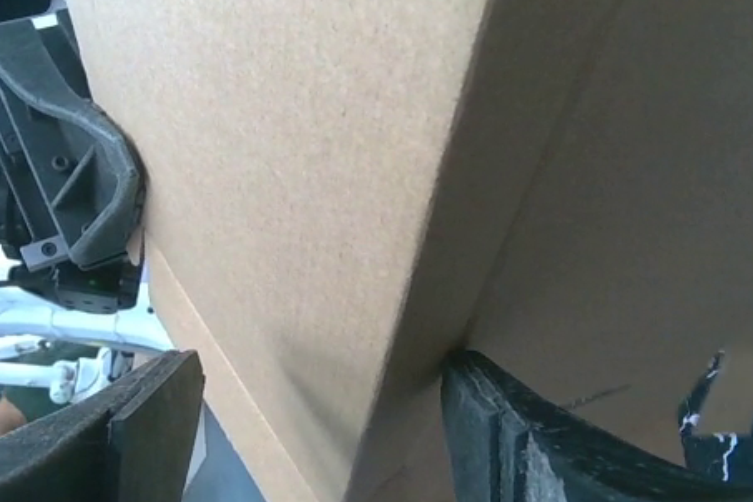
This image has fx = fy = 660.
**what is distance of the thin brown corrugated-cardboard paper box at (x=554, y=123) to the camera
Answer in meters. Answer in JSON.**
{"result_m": 0.091}

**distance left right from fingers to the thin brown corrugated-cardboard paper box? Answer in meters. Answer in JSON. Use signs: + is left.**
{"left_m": -0.036}

